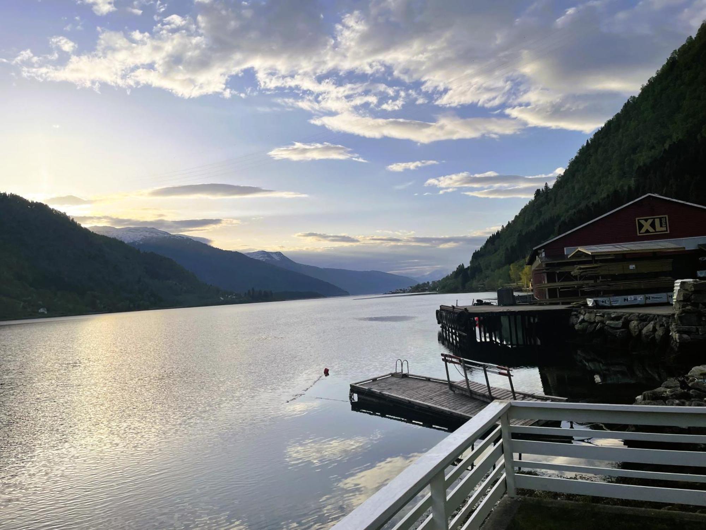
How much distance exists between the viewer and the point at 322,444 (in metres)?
18.9

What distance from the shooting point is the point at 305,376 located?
116ft

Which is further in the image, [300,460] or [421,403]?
[421,403]

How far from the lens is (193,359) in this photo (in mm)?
50312

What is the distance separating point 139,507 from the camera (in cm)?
1404

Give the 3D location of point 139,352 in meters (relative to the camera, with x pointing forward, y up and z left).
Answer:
(60.94, -11.64, 28.50)

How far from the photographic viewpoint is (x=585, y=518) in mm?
4969

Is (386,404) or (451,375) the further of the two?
(451,375)

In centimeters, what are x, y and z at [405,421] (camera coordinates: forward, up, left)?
(2088, -717, -239)

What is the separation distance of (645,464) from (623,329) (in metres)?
23.2

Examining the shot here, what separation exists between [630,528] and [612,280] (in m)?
44.3

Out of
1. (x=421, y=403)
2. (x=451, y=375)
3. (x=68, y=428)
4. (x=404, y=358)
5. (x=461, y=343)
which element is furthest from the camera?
(x=461, y=343)

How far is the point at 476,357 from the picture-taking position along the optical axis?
4041cm

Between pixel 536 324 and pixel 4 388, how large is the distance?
46.8 metres

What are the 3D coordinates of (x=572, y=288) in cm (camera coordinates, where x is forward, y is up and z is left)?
(4762, -242, -2290)

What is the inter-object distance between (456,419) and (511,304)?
4051 cm

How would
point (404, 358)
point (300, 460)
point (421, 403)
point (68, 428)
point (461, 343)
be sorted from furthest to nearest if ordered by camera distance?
point (461, 343) > point (404, 358) > point (68, 428) > point (421, 403) > point (300, 460)

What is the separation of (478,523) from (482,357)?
37.6 m

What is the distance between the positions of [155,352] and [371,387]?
4282 cm

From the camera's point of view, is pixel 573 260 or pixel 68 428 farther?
pixel 573 260

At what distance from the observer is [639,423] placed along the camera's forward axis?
5.01 meters

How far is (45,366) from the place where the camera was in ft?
165

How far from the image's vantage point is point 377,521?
2617 mm
